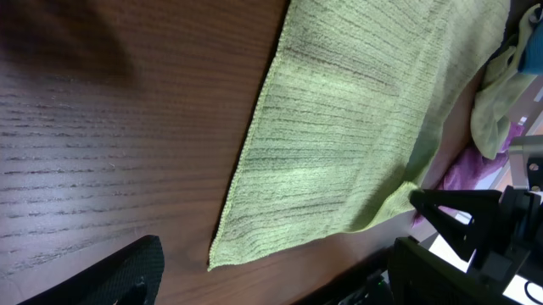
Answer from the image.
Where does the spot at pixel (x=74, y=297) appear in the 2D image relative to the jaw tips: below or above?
below
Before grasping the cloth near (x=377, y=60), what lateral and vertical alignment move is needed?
right 85 millimetres, up 42 millimetres
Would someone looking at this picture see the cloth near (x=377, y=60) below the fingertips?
no
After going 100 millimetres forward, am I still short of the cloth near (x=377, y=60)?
yes
